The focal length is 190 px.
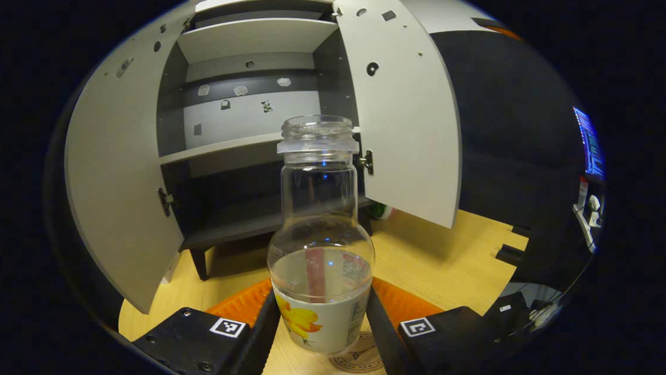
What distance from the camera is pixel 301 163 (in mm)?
89

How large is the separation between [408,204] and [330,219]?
0.298 metres

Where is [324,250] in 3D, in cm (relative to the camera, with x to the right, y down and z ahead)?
(-0.4, 3.4, 8.6)

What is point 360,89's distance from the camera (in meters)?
0.399

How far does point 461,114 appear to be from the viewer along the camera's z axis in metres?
0.729

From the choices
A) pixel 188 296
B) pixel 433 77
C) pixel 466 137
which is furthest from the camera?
pixel 466 137

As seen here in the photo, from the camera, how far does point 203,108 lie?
47.6 cm

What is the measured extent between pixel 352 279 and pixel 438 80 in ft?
1.045

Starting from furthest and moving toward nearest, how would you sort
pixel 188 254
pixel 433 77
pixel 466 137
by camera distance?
pixel 466 137 > pixel 188 254 > pixel 433 77

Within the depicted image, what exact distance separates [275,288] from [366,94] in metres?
0.444

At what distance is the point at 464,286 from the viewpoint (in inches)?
10.41

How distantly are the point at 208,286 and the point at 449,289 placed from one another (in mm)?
548

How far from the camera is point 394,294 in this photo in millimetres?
99

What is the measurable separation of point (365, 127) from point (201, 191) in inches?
20.92

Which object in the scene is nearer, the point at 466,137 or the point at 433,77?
the point at 433,77

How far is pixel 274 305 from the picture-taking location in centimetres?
9.5

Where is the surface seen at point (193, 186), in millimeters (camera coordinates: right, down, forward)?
(-421, -9, 458)

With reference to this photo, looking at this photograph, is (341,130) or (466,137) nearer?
(341,130)

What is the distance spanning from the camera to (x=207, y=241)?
1.039ft

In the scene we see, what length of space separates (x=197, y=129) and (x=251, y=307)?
2.110 ft

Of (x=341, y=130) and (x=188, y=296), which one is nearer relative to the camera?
(x=341, y=130)

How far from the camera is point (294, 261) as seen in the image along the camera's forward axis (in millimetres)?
85

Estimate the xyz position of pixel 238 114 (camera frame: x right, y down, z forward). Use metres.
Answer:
(-0.319, -0.290, 0.542)
